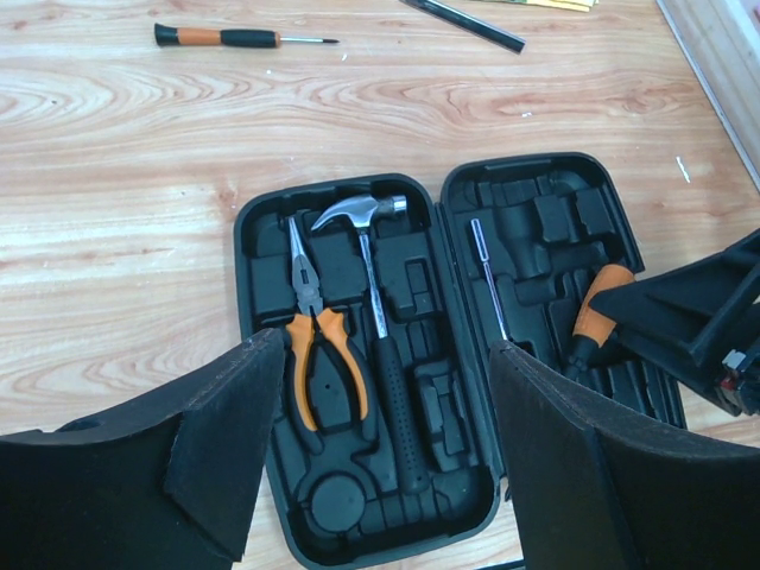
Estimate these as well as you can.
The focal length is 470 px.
Could you say whether the screwdriver at column 168, row 36 or the pliers is closer to the end effector tips? Reply in plain English.
Go with the pliers.
Could you say whether the hammer or the tool case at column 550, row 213 is closer to the end effector tips? Reply in plain English.
Go with the hammer.
